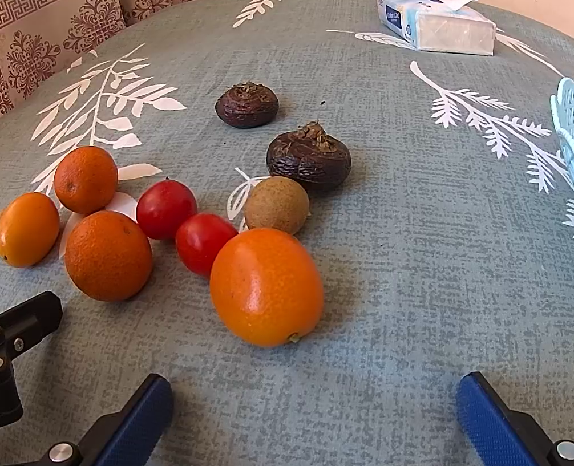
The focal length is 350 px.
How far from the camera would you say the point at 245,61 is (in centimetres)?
29.9

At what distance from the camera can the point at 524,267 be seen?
0.126m

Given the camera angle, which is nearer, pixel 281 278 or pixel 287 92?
pixel 281 278

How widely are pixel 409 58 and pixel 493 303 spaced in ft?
0.805

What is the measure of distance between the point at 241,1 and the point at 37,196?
456 mm

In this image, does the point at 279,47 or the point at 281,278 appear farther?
the point at 279,47

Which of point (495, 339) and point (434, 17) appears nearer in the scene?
point (495, 339)

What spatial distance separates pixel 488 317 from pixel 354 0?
469 mm

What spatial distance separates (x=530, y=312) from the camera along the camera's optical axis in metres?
0.112

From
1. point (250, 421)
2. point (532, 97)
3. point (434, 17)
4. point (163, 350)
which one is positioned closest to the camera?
point (250, 421)

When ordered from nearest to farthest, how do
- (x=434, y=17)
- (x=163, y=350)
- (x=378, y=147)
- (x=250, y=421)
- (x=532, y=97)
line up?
1. (x=250, y=421)
2. (x=163, y=350)
3. (x=378, y=147)
4. (x=532, y=97)
5. (x=434, y=17)

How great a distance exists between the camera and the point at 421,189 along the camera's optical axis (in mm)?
165

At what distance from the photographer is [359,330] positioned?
0.117m

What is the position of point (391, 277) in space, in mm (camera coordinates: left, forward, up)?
(-40, 131, -17)

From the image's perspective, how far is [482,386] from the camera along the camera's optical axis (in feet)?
0.269

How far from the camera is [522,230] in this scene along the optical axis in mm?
140

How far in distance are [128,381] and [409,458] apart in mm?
100

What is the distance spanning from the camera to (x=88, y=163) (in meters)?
0.168

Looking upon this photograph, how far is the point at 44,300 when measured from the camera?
0.122 m

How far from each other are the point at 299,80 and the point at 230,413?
24.0cm

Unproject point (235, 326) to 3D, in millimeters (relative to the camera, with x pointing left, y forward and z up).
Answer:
(16, 107, -29)

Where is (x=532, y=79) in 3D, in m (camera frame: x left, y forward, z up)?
(-0.231, 0.256, 0.160)

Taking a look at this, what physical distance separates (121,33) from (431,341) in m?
0.624
